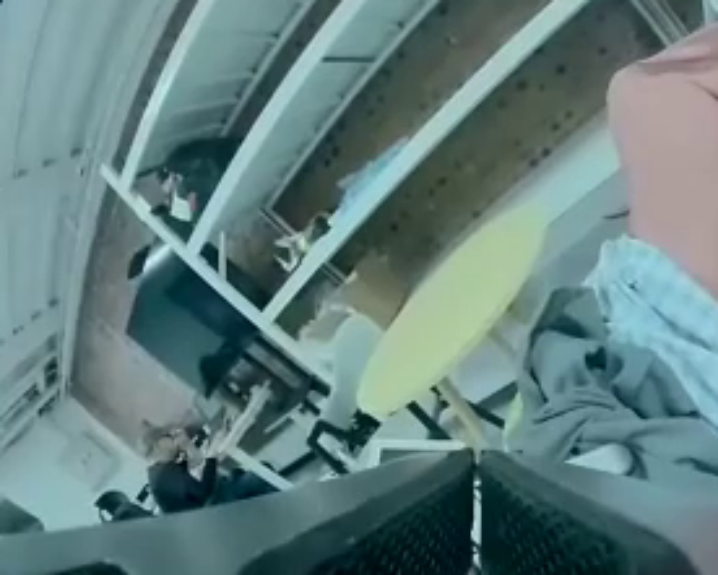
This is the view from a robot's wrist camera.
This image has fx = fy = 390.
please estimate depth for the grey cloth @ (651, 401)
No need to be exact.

27 centimeters

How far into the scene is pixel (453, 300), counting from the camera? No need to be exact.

82 centimeters

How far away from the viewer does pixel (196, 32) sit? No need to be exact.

121 centimeters

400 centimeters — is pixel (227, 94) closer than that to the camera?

yes

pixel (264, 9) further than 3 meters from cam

no

